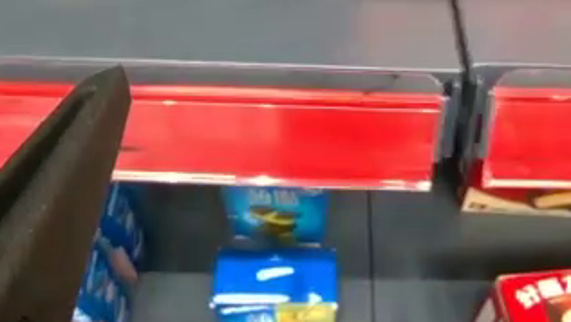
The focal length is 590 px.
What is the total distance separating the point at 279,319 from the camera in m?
0.503

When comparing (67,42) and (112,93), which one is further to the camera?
(67,42)

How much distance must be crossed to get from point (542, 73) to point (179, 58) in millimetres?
135

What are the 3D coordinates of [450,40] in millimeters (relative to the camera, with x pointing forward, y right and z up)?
(223, 64, 47)

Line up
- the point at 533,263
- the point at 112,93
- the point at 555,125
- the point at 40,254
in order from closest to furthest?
the point at 40,254 < the point at 112,93 < the point at 555,125 < the point at 533,263

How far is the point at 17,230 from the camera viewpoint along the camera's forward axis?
3.30 inches

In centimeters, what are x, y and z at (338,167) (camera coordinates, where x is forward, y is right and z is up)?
(23.3, 2.1, -0.2)

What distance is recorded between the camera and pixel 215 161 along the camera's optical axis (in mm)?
237

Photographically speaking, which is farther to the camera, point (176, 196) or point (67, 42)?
point (176, 196)

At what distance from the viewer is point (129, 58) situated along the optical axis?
226 millimetres

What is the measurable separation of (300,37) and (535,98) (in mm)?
91

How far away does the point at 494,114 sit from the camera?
212 mm

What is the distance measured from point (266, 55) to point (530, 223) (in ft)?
1.698

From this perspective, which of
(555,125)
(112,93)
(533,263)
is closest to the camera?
(112,93)

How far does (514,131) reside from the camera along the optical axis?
0.707 feet

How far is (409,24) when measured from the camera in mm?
229

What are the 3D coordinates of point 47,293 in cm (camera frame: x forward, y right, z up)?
(8.8, -3.4, -1.9)

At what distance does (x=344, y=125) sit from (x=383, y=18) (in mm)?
48

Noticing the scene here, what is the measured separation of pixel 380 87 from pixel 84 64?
112 millimetres

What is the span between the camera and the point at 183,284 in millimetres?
631

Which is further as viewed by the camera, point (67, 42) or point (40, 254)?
point (67, 42)

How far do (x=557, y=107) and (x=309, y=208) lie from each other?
386 mm

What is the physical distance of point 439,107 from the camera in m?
0.213
